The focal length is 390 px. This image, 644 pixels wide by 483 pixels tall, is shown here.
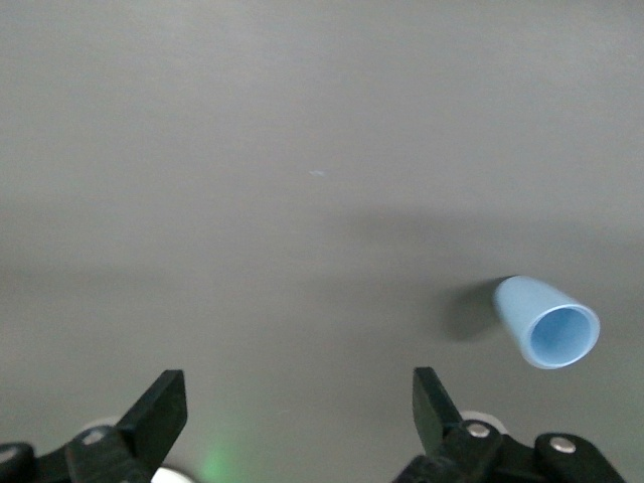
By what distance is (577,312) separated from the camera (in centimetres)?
44.3

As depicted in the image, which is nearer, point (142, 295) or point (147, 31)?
point (147, 31)

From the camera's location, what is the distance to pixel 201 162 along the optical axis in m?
0.445

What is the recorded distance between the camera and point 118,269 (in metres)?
0.485

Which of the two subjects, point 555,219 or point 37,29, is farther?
point 555,219

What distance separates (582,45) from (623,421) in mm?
537

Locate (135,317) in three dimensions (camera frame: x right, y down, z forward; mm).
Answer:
(-248, 94, 507)

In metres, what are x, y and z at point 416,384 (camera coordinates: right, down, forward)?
(0.034, 0.052, 0.144)

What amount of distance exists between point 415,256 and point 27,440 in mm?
619

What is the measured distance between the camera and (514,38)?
41.2 centimetres

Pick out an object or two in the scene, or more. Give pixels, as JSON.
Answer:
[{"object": "cup", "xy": [546, 323]}]

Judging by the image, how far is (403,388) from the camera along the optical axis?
0.556 m

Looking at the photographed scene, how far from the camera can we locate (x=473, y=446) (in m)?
0.099

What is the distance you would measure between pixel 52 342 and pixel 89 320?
6.4 centimetres

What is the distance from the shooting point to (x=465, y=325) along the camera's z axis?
1.724 ft

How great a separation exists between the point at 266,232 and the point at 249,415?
0.279 m

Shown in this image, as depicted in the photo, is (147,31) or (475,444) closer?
(475,444)

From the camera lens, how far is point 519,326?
17.28 inches
